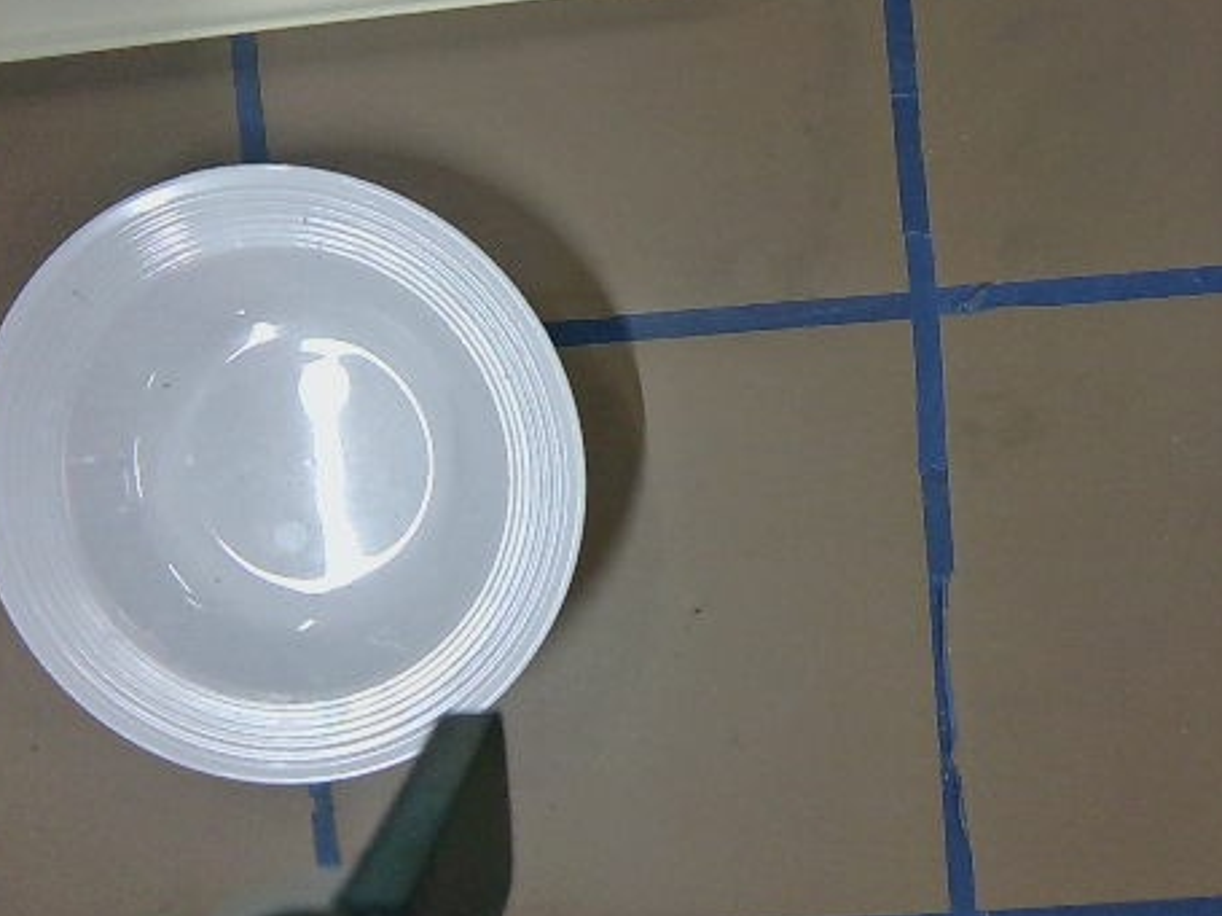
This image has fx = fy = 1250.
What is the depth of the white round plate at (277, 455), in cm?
46.1
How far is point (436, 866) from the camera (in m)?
0.118
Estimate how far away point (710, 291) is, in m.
0.470
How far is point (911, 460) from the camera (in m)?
0.472
